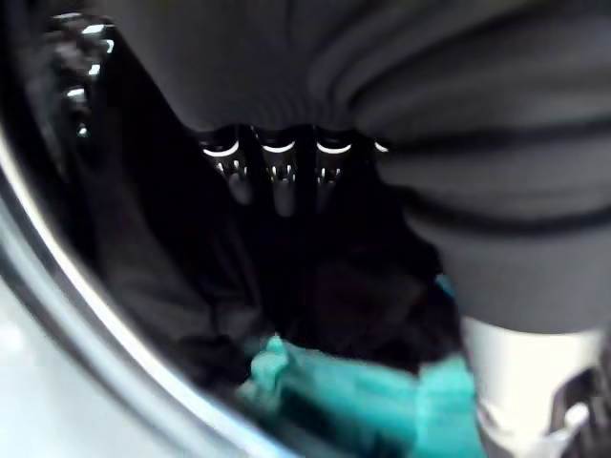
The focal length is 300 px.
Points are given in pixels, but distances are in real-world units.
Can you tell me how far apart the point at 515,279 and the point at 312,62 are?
0.224 ft

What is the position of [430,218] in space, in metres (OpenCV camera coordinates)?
(0.026, -0.006, 0.065)

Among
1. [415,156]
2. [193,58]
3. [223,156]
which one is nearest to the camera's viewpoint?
[415,156]

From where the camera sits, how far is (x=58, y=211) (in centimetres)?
15.0

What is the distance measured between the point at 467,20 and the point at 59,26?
0.603 feet

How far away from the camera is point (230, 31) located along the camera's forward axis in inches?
2.94

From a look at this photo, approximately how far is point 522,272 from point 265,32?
0.267ft

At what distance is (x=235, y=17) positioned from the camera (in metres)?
0.072

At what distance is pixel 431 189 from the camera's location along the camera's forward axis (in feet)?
0.184

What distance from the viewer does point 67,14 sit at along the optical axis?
5.46 inches

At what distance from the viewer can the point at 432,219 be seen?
6.6 cm

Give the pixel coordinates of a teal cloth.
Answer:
[353,387]

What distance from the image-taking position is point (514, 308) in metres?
0.069

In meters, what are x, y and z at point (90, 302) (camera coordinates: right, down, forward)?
(-0.108, 0.028, 0.146)

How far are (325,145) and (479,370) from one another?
82 millimetres

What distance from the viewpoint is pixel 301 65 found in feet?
0.237

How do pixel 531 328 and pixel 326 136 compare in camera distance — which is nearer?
pixel 531 328

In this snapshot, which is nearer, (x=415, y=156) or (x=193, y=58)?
(x=415, y=156)
